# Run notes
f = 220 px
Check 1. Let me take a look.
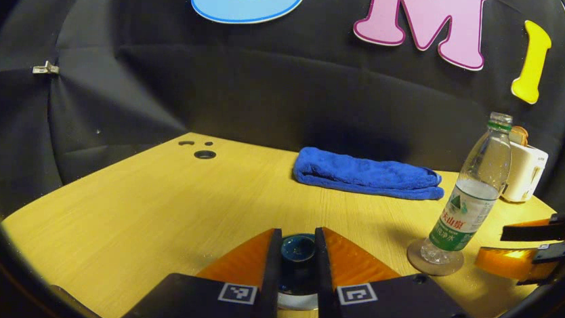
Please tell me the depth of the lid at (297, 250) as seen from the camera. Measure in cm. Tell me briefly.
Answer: Close to 13.0cm.
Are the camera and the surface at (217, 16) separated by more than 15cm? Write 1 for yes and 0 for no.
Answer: 1
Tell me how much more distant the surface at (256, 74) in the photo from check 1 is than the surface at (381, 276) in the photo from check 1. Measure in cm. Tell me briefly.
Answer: Just about 38.0cm.
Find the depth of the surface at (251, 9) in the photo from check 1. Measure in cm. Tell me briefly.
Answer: Its depth is about 35.2cm.
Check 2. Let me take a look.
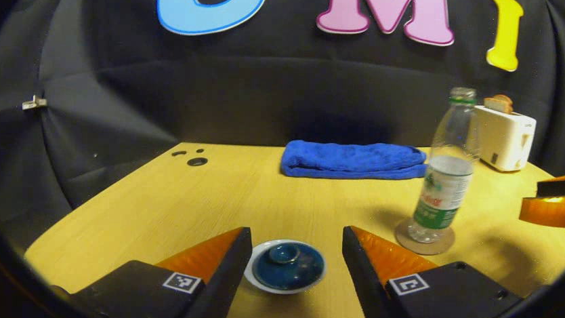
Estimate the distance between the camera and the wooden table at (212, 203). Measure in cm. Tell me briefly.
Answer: 36.7cm from the camera.
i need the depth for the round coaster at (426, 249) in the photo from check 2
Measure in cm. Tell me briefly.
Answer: 21.8cm.
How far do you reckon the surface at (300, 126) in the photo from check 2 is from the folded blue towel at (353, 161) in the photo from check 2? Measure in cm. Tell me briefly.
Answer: Somewhere around 17.1cm.
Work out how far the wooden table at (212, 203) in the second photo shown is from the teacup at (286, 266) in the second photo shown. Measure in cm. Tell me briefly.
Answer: I get 23.3cm.
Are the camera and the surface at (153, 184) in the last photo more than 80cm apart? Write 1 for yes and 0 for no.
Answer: 0
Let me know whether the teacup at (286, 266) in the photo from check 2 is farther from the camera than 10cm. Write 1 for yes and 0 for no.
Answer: 1
